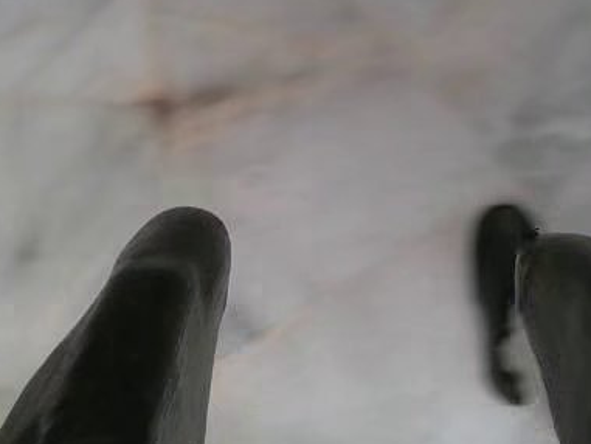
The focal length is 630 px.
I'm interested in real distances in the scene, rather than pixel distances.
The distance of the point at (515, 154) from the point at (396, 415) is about 0.29 meters.
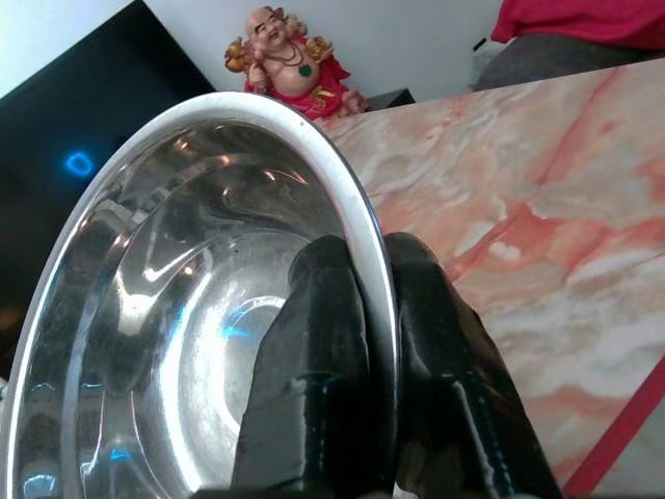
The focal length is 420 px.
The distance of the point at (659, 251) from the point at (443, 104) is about 0.36 meters.
